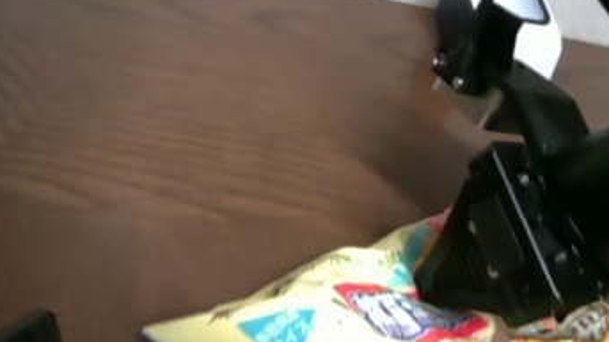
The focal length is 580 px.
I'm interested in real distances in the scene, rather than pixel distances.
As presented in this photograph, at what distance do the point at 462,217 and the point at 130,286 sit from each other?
15.9 centimetres

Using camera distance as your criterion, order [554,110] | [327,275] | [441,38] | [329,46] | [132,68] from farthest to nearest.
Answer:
[441,38], [329,46], [132,68], [327,275], [554,110]

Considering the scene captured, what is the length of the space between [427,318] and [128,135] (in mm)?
208

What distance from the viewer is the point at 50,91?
1.214ft

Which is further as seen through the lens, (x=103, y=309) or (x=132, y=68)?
(x=132, y=68)

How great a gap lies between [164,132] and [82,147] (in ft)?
0.163

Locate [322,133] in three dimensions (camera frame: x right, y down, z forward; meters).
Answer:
(0.013, -0.027, 0.405)

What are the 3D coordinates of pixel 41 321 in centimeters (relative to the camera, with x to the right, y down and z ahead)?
(-4.1, 2.4, 9.4)

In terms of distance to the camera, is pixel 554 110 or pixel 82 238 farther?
pixel 82 238

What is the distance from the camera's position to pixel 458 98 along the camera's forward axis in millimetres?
267

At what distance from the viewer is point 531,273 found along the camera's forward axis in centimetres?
20.7

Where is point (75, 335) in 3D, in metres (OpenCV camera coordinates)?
(-0.098, 0.071, 0.256)

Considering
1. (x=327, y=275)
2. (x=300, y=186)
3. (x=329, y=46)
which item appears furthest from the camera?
(x=329, y=46)

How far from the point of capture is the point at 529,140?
23.7 cm

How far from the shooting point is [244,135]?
38.5 centimetres

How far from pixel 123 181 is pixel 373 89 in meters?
0.222

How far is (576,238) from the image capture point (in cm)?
21.5

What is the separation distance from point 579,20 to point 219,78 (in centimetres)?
45.4

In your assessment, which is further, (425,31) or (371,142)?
(425,31)

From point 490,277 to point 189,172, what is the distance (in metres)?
0.192

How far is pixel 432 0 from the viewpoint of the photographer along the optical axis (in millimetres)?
617

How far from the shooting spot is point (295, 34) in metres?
0.504

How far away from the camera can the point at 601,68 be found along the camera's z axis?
61.8cm
